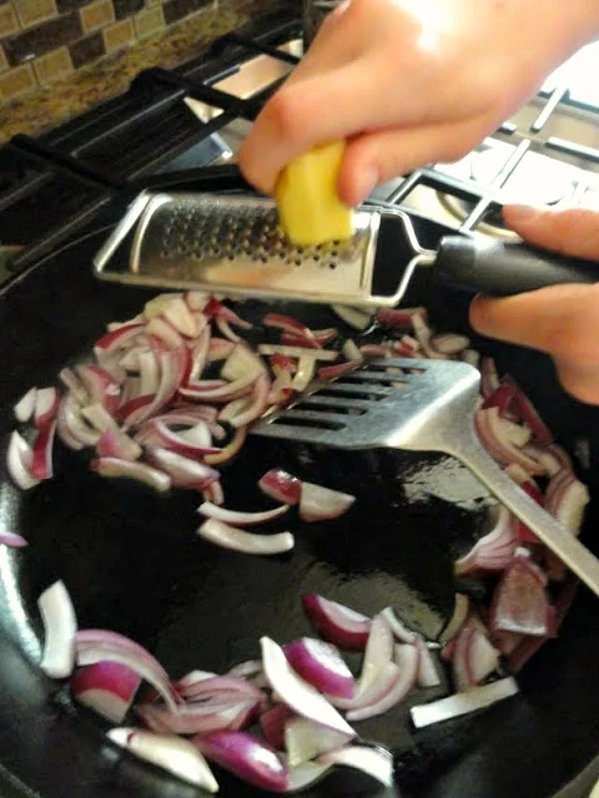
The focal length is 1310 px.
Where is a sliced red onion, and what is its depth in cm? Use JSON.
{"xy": [199, 716], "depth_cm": 53.8}
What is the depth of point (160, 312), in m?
0.678
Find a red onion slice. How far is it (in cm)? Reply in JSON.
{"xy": [463, 703], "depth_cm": 54.4}
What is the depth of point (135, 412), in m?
0.648
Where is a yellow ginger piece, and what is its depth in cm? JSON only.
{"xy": [314, 197], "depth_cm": 51.3}
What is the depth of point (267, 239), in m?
0.594
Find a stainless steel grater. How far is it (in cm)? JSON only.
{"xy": [248, 252], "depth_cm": 59.1}
